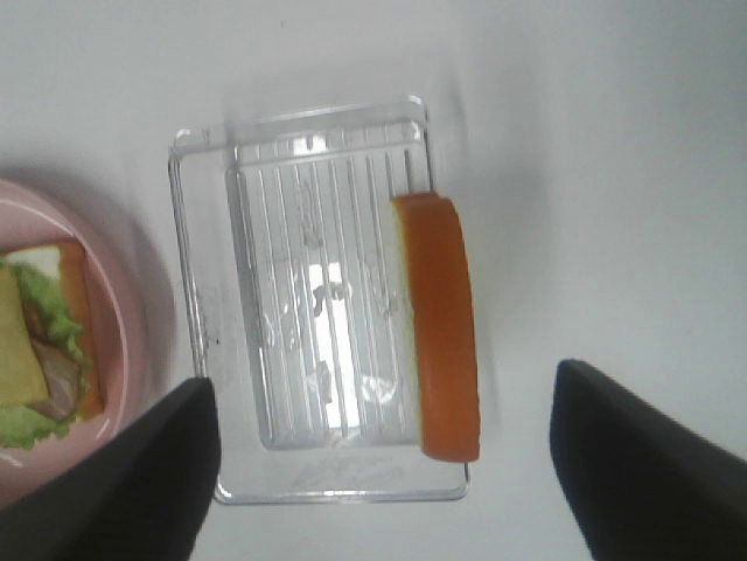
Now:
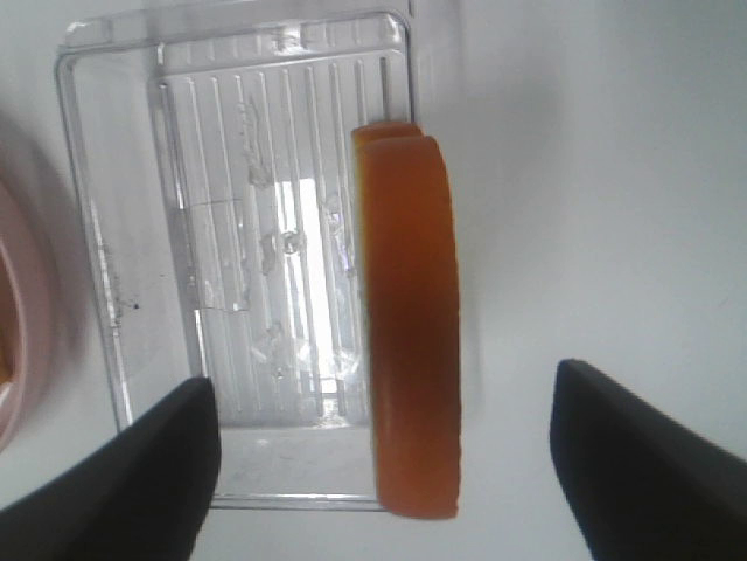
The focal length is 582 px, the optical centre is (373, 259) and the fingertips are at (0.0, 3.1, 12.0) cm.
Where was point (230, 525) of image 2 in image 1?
[292, 518]
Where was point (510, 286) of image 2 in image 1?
[517, 325]
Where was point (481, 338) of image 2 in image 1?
[496, 371]
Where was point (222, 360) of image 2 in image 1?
[281, 389]
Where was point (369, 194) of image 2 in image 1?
[408, 233]
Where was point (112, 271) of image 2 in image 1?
[202, 312]
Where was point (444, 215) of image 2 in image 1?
[459, 246]
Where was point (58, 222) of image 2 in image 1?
[152, 280]
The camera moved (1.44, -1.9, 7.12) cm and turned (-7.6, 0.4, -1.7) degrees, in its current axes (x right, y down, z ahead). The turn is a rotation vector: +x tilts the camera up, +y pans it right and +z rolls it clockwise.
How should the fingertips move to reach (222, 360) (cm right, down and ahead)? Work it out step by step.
Match in image 1: (281, 389)
Lens distortion: small
Without the rotation = (281, 389) rotated by (7.6, -0.4, 1.7) degrees = (276, 307)
Shift in x = 276 − 222 = 54 px
Pixels from centre = 276 − 373 = -97 px
Depth = (focal length × move right − pixels from centre × move ahead) / shift = (582 × 1.44 − (-97) × 7.12) / 54 = (838.08 − (-690.64)) / 54 = 1528.72 / 54 = 28.3 cm
Right of the camera = (x − centre x) × depth / focal length = (222 − 373) × 28.3 / 582 = -7.3 cm
Down from the camera = (y − centre y) × depth / focal length = (360 − 259) × 28.3 / 582 = 4.9 cm
Offset = (right, down, depth) − fingertips = (-7.3, 4.9, 28.3) − (0.0, 3.1, 12.0) = (-7.3, 1.8, 16.3) cm
Would the fingertips close on that exact spot? no
